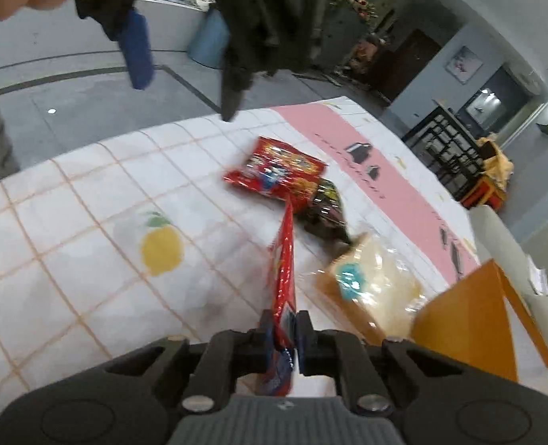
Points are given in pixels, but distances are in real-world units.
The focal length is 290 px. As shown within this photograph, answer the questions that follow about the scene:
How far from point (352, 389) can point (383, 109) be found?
5.00m

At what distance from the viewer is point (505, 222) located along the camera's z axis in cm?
212.1

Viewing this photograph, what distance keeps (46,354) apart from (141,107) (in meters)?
1.06

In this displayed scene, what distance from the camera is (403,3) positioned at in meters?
3.80

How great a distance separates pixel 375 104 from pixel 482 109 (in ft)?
6.51

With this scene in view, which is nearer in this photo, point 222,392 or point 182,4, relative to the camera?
point 222,392

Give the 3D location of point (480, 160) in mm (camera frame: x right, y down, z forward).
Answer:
(2207, -717, 2622)

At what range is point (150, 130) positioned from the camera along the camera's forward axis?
0.26 metres

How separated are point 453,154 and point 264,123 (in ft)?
12.80

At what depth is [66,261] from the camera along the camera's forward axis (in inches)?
5.62

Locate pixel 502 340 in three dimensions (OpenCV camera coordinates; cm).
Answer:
(15.5, 7.7, 14.7)

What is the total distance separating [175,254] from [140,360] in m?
0.12

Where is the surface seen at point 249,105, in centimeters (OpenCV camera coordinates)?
(-13.0, -60.7, 146.9)

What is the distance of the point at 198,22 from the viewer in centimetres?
144.2

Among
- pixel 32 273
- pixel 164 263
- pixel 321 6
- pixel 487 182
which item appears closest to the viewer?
pixel 321 6

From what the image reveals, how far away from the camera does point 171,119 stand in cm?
101.1

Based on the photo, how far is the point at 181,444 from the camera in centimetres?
4.0

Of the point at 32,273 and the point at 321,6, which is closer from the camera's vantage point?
the point at 321,6

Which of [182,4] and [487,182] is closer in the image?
[182,4]

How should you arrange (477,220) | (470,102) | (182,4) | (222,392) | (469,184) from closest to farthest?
(222,392)
(477,220)
(182,4)
(469,184)
(470,102)

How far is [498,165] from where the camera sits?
2353mm

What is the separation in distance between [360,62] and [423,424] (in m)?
5.61

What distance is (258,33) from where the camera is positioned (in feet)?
0.34
